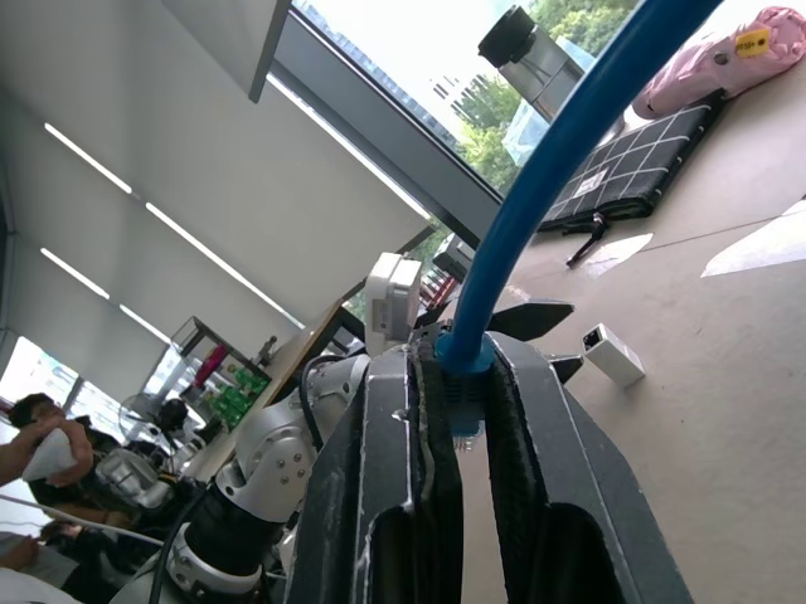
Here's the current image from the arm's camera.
Q: What's the real length of the coupler seen at x=613, y=355, longest dimension? Measure in cm. A rough figure will do. Write numbers in words.
A: Four centimetres
Q: The coupler seen at x=613, y=355 less wide than 5 centimetres? Answer yes or no.
A: Yes
